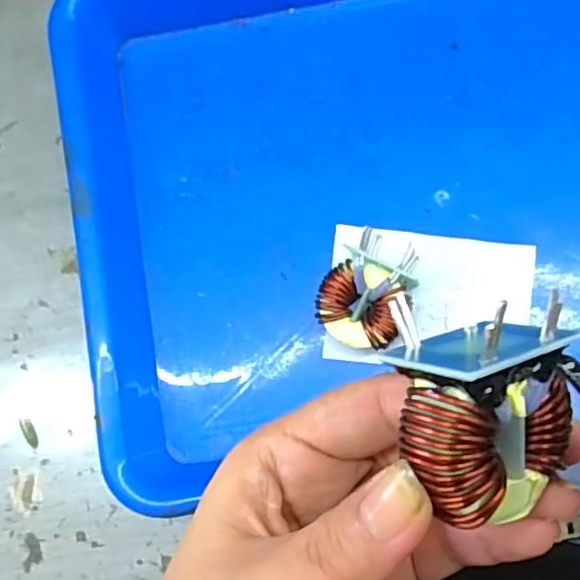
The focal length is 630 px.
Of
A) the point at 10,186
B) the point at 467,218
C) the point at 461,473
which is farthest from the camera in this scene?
the point at 10,186

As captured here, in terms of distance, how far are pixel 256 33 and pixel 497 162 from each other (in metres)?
0.14

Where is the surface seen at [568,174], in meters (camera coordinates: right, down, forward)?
(0.133, -0.055, 0.291)

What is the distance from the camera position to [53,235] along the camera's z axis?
0.34 meters

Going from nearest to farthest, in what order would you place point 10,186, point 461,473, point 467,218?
point 461,473 < point 467,218 < point 10,186

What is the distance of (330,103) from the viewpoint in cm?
32.1

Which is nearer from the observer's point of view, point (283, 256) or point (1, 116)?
point (283, 256)

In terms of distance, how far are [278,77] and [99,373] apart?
0.17m

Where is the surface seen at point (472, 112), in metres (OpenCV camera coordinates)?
(0.089, -0.085, 0.305)

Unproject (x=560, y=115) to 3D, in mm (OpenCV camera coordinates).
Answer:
(130, -83, 297)

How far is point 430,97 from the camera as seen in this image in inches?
12.22

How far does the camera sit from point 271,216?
0.32 metres

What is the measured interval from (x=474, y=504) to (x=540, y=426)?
0.03 meters

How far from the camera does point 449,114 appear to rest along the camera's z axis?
30.7 centimetres

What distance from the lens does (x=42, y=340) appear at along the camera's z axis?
33.0 centimetres

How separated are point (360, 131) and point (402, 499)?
0.748ft

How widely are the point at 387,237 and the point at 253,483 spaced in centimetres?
16.2

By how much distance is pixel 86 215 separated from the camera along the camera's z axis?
0.31 meters

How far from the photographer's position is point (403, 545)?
0.12 meters

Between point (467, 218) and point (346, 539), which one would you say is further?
point (467, 218)

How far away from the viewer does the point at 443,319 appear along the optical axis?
0.29 meters

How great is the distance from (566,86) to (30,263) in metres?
0.27

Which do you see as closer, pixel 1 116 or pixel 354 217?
pixel 354 217
